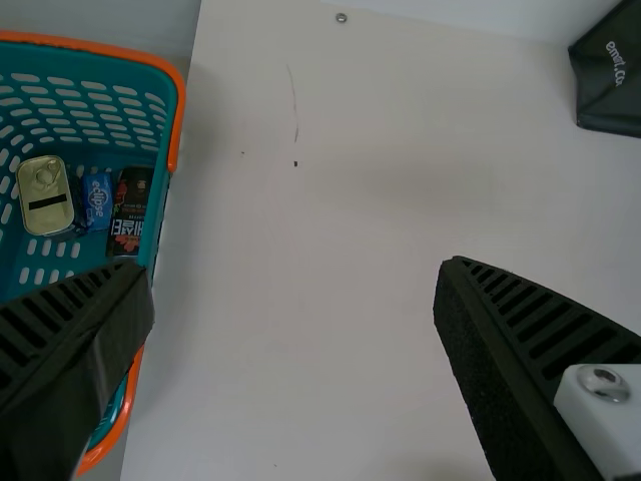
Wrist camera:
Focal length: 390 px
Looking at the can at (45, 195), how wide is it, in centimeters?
5.6 centimeters
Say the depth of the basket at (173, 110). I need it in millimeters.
356 millimeters
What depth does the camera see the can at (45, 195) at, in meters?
0.471 meters
